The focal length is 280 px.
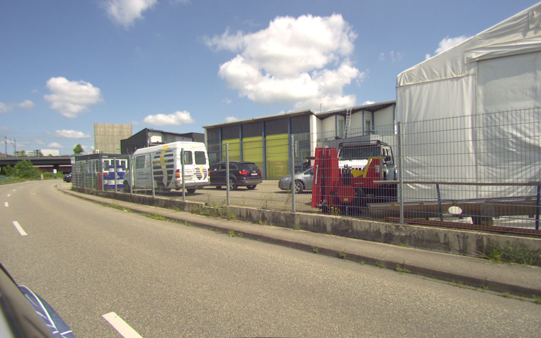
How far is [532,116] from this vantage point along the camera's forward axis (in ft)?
15.6

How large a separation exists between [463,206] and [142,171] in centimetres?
1416

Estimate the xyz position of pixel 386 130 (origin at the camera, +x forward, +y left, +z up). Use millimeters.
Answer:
(20966, -8946, 2744)

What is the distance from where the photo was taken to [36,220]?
30.3 feet

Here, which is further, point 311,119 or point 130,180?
point 311,119

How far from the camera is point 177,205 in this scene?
34.3ft

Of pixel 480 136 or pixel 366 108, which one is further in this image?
pixel 366 108

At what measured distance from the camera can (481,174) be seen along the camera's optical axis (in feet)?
16.7

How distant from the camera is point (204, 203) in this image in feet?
30.7

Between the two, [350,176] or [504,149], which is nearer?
[504,149]

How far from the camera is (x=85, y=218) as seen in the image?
31.9 feet

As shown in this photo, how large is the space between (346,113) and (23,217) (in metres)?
23.0

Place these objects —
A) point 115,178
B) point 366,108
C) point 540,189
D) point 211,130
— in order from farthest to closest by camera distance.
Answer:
point 211,130, point 366,108, point 115,178, point 540,189

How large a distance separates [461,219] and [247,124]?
26520mm

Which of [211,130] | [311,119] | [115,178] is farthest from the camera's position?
[211,130]

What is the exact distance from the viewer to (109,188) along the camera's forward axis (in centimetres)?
1701

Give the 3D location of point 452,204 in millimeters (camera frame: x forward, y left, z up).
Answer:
(5062, -3346, -644)

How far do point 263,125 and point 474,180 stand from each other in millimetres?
24904

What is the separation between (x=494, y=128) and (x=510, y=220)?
159 centimetres

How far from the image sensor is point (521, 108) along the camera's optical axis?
4.84 m

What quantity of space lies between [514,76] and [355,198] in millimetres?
3407

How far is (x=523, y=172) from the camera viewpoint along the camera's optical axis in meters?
4.86

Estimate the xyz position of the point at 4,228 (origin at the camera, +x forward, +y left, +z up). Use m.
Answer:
(7.84, 7.29, -1.65)
